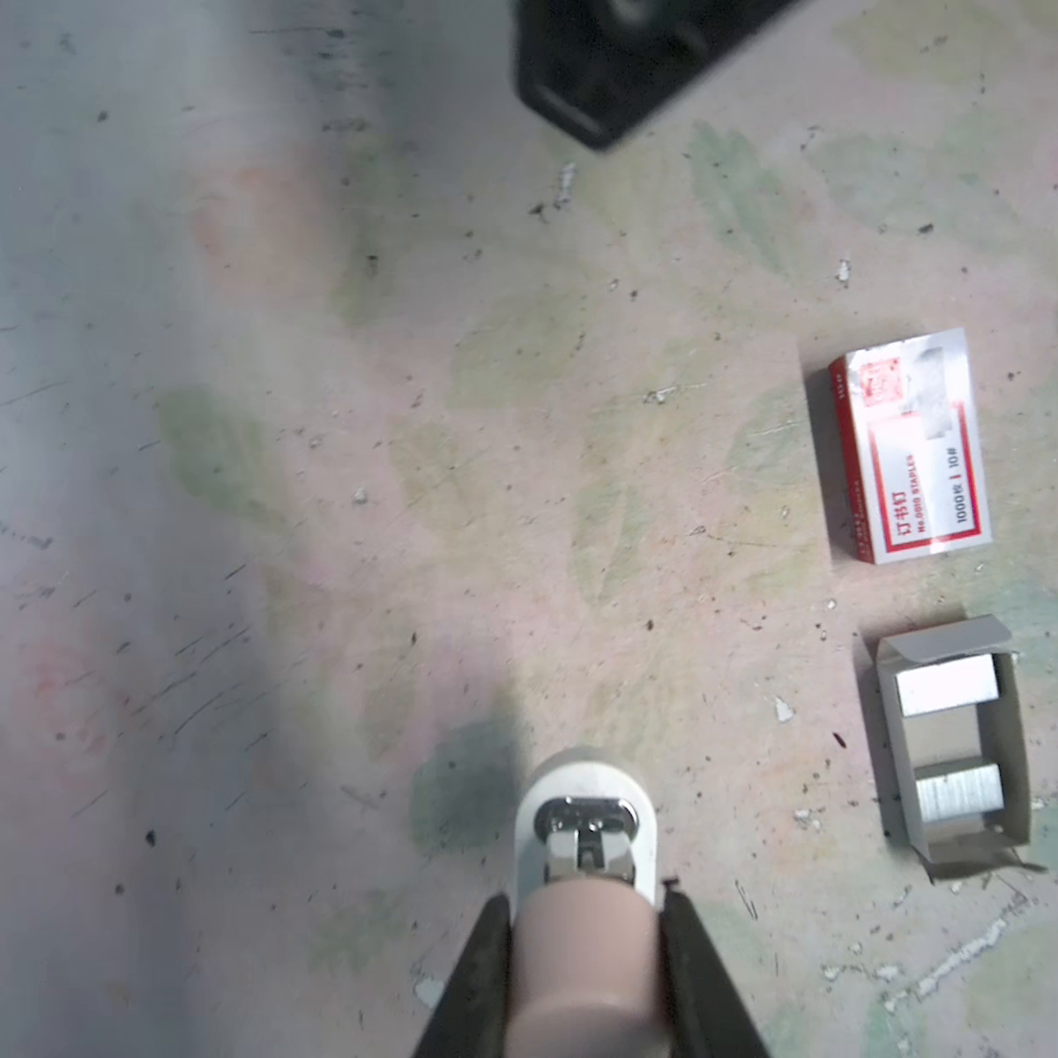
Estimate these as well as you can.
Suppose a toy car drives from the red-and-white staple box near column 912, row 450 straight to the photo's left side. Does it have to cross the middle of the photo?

yes

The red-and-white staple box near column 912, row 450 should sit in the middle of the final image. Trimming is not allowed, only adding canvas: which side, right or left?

right

